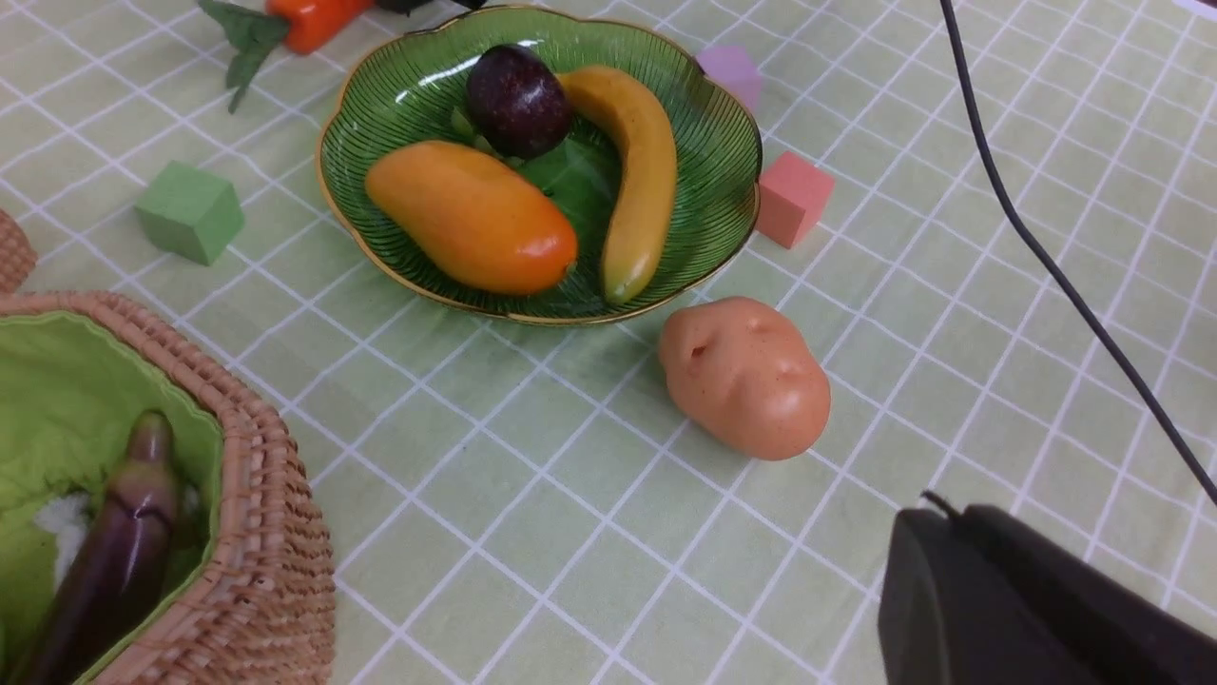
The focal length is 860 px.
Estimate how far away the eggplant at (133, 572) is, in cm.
30.0
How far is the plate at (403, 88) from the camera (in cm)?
48.2
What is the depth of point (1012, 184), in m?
0.576
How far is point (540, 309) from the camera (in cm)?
46.2
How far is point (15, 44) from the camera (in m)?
0.562
